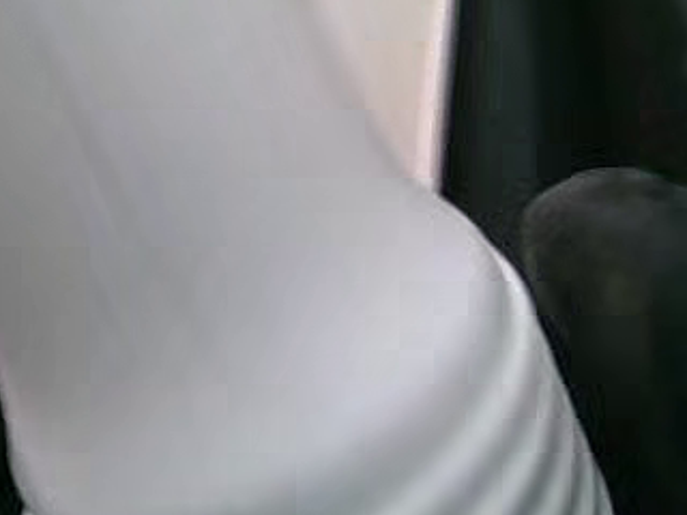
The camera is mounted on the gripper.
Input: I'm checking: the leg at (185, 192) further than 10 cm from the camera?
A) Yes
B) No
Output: B)
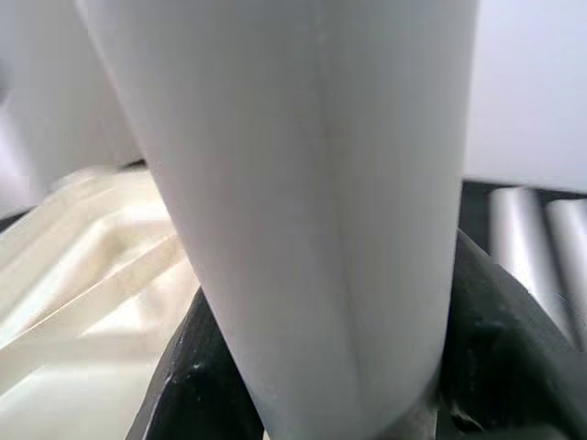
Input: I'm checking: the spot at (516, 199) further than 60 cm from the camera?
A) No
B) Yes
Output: A)
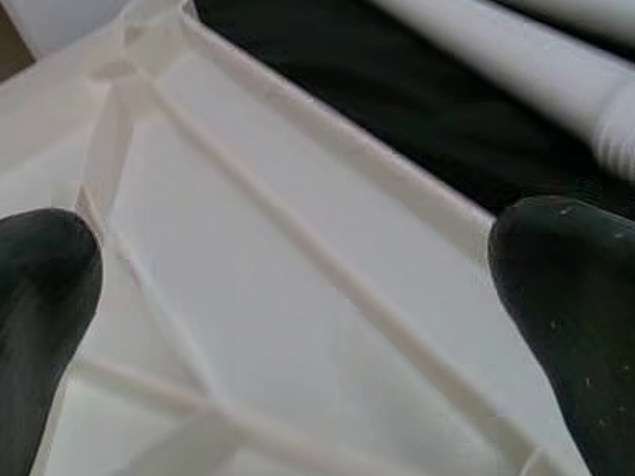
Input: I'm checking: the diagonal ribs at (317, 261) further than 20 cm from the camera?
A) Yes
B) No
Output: A)
